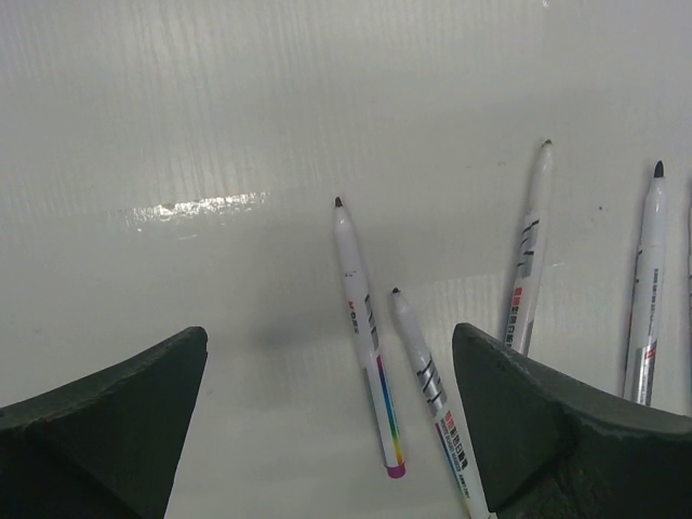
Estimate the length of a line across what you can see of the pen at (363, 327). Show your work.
True size ≈ 13.2 cm
Endpoints: (336, 198), (395, 476)
Size in pixels = sqrt((395 - 336)^2 + (476 - 198)^2) = 284 px
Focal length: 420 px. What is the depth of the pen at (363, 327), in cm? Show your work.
Distance = focal length * true size / size in pixels = 420 * 13.2 / 284 = 19.5 cm
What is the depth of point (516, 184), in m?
0.178
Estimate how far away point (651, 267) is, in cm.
17.9
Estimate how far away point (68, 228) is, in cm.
17.7
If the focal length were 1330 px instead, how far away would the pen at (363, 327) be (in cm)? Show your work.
Distance = focal length * true size / size in pixels = 1330 * 13.2 / 284 = 61.8 cm
